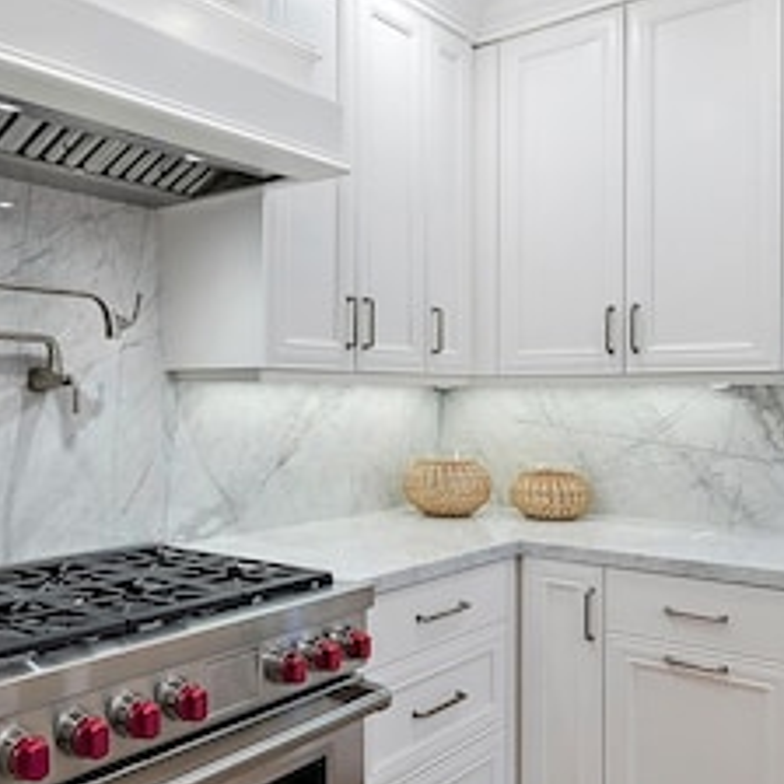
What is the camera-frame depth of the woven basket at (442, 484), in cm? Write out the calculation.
Edges: (403, 487), (492, 487)
Real span across the view ≈ 28.4 cm
Span in the image = 492 - 403 = 89 px
Focal length ≈ 970 px
Distance from the camera = focal length · real span / span in the image = 970 · 28.4 / 89 = 309.5 cm
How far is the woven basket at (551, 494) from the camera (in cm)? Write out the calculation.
Edges: (508, 493), (593, 493)
Real span across the view ≈ 26.7 cm
Span in the image = 593 - 508 = 85 px
Distance from the camera = focal length · real span / span in the image = 970 · 26.7 / 85 = 304.7 cm
